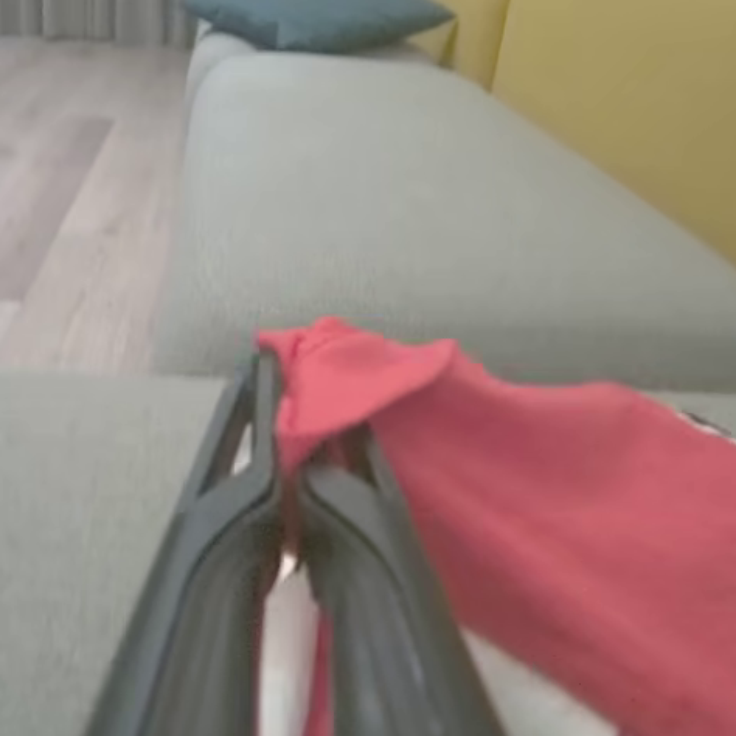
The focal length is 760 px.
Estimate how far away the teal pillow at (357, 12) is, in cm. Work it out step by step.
Real size ≈ 60.3 cm
Edge pixels: (191, 12), (452, 12)
Size in the image = 452 - 191 = 261 px
Depth = focal length · real size / size in the image = 760 · 60.3 / 261 = 175.6 cm
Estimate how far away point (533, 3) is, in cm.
140.7
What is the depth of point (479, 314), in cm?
61.9
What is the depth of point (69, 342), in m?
1.178
